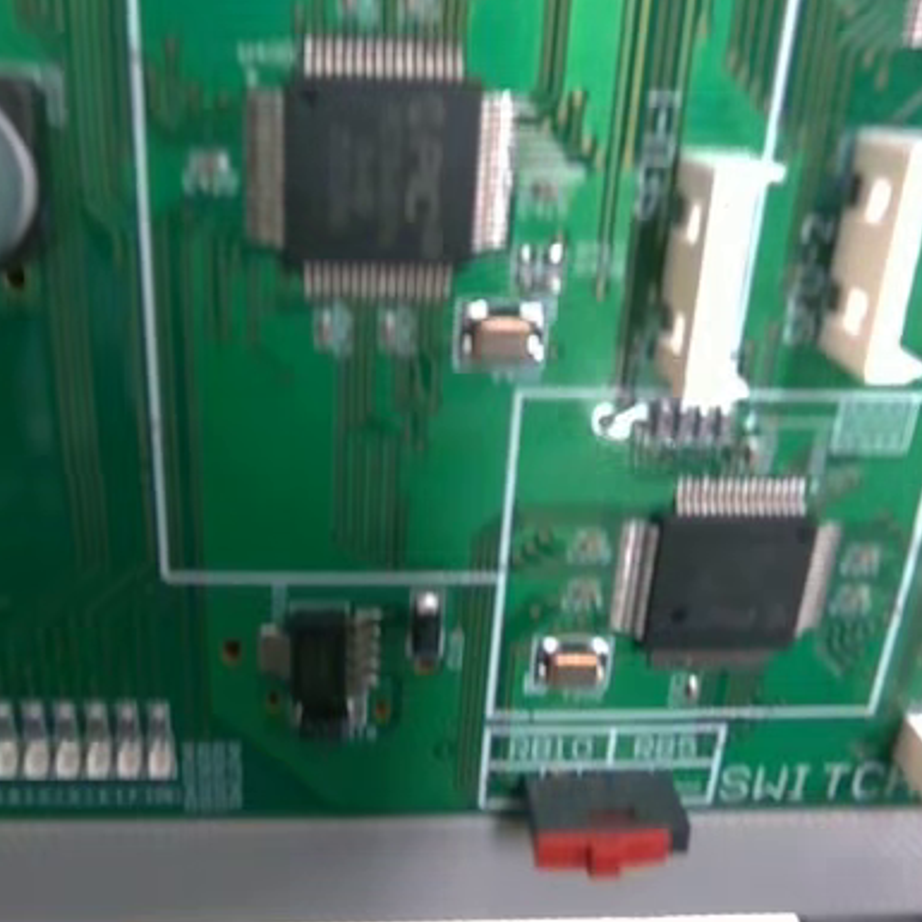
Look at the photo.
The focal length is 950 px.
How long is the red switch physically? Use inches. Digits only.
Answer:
0.4
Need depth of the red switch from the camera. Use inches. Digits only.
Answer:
2.4
